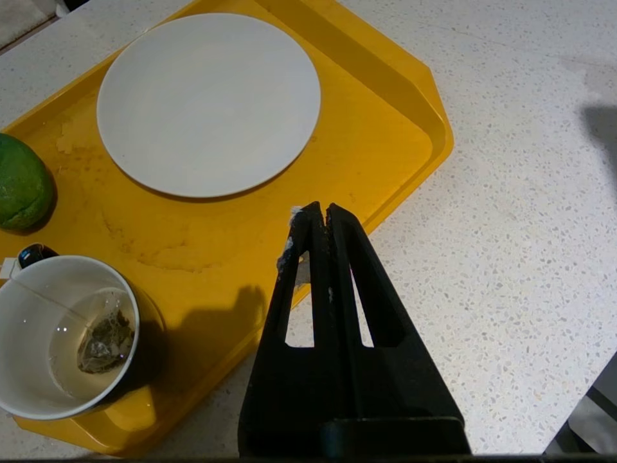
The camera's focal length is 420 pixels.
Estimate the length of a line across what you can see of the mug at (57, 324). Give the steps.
True size ≈ 9.4 cm
Endpoints: (57, 256), (57, 420)
Apparent size = 420 - 256 = 164 px
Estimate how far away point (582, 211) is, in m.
0.365
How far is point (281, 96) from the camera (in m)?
0.394
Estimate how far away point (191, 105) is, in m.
0.390
